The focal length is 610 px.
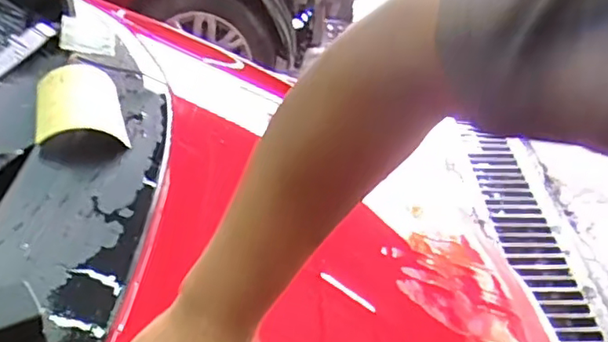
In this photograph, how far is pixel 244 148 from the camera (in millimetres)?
1098

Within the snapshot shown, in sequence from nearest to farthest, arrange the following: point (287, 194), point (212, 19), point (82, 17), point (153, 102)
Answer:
point (287, 194) < point (153, 102) < point (82, 17) < point (212, 19)

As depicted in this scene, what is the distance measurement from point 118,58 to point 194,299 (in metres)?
0.588

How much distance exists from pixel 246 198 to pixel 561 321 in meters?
1.675

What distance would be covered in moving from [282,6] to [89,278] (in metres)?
2.312

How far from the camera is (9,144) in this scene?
0.746 metres

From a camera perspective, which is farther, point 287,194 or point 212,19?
point 212,19

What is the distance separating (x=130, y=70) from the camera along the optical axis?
88.2 cm

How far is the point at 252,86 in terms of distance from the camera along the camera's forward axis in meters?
0.990

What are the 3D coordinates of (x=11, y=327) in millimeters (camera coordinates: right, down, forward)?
(-224, 120, 476)

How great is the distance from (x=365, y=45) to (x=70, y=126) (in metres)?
0.445

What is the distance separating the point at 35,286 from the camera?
1.710ft

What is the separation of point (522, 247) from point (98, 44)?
160.4 centimetres

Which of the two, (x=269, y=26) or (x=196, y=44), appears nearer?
(x=196, y=44)

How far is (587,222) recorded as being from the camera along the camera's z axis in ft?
7.028

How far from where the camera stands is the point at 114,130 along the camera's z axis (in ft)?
2.420

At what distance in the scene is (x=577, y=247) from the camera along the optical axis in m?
2.062

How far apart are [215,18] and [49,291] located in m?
2.232

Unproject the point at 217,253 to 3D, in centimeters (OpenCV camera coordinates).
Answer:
(-5.9, 5.6, 41.5)

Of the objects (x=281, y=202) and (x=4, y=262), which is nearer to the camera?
(x=281, y=202)

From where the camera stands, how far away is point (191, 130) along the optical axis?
1.100 m

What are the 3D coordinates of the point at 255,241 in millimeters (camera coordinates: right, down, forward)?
(-33, 48, 412)

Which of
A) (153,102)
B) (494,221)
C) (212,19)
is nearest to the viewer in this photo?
(153,102)
